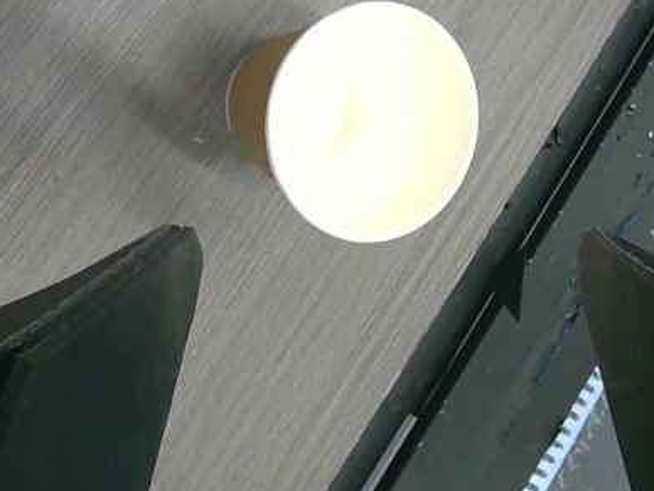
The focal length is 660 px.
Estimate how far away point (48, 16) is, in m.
0.261
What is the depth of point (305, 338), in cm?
34.5
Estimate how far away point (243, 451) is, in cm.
33.6
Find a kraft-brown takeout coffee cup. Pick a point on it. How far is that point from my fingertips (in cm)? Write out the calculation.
Where the fingertips would meet: at (387, 241), depth ≈ 14.9 cm
Kraft-brown takeout coffee cup: at (366, 120), depth ≈ 32.3 cm
Forward = object depth − fingertip depth = 32.3 − 14.9 = 17.4 cm
Right of the fingertips ≈ -1.4 cm
Down from the fingertips ≈ -3.8 cm
Total distance = √(forward² + right² + down²) = √(17.4² + (-1.4)² + (-3.8)²) = 17.9 cm
